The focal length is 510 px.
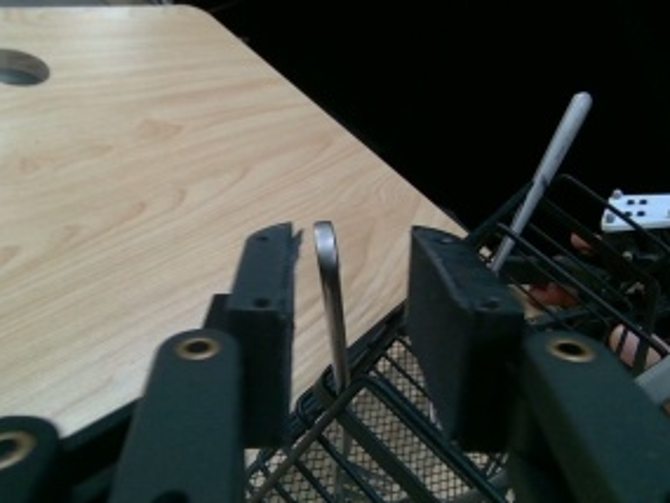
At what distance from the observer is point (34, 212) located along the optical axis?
0.29 m

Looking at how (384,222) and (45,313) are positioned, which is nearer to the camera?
(45,313)

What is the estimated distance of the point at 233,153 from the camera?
408mm

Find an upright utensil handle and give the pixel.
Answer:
(330, 294)

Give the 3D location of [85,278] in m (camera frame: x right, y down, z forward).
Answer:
(-0.138, 0.015, 0.275)

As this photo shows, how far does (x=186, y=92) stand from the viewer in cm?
44.0

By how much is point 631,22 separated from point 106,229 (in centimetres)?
103.2

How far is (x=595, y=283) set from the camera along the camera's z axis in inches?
14.59

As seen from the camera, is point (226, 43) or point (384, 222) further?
point (226, 43)

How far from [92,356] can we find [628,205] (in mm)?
333

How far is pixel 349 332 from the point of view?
0.33m

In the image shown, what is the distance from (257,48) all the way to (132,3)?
66.2 cm

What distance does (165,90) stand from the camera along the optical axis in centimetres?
42.8

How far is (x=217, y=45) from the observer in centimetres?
52.3

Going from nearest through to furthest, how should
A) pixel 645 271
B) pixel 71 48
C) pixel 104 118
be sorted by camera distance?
pixel 645 271
pixel 104 118
pixel 71 48

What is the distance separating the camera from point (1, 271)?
0.26 meters

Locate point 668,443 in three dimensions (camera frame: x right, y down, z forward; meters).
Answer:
(0.034, 0.020, 0.055)

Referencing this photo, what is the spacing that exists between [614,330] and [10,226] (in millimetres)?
365
